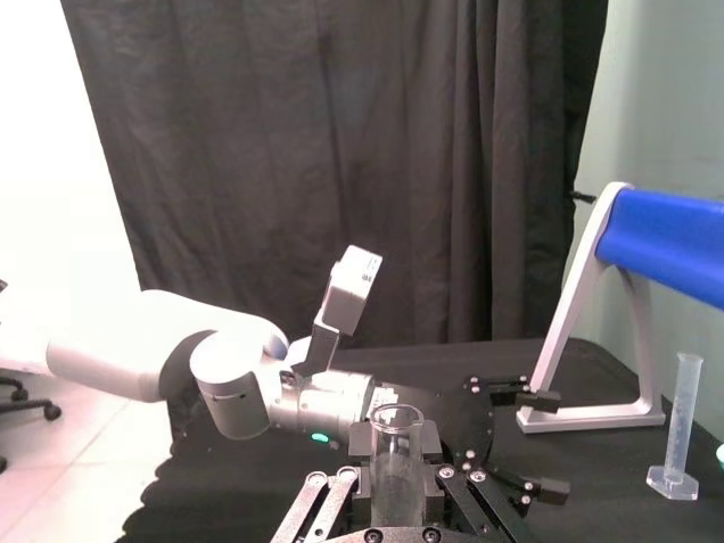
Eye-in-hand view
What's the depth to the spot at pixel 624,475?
17 inches
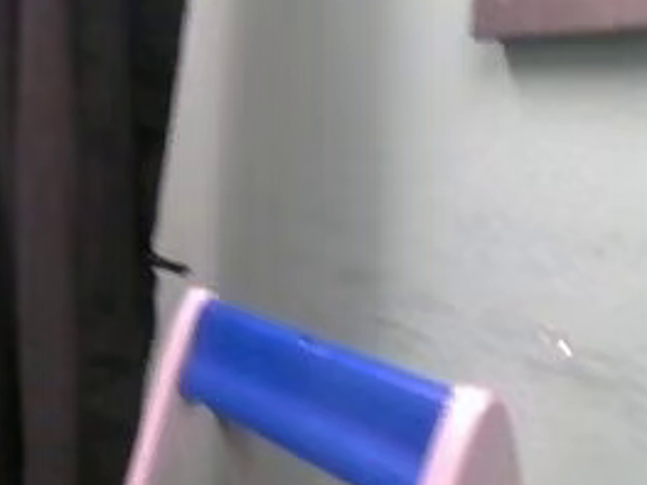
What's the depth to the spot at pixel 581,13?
33 inches
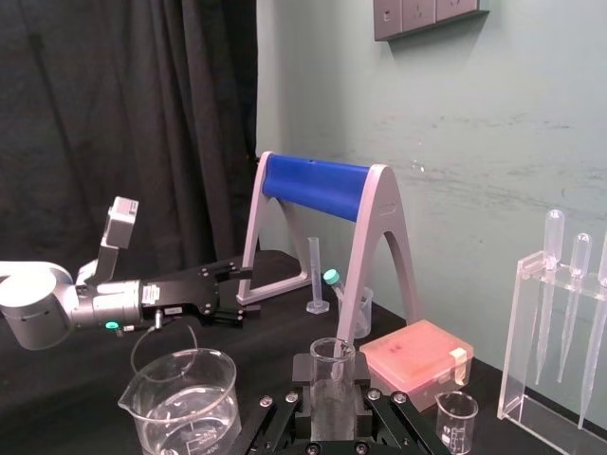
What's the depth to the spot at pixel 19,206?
44 inches
